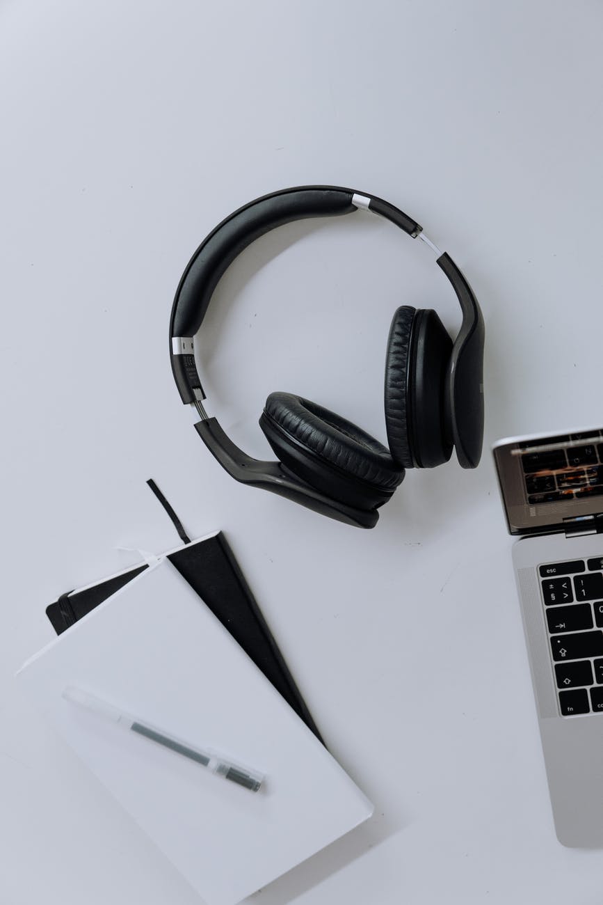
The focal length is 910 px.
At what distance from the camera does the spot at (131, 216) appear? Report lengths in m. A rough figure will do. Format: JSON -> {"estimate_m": 0.63}
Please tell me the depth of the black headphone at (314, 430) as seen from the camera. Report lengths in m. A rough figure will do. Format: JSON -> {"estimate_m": 0.56}
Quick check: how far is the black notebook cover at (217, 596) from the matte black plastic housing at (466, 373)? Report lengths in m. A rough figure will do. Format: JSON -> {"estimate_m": 0.24}
